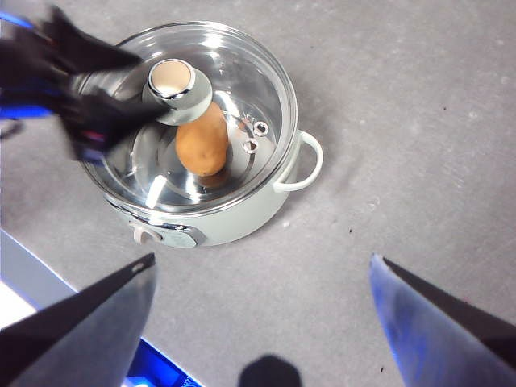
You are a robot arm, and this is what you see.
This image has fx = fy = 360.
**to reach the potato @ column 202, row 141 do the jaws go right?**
No.

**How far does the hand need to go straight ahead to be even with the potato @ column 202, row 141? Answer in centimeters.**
Close to 29.9 cm.

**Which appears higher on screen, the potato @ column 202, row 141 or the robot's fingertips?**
The potato @ column 202, row 141 is higher in the camera image.

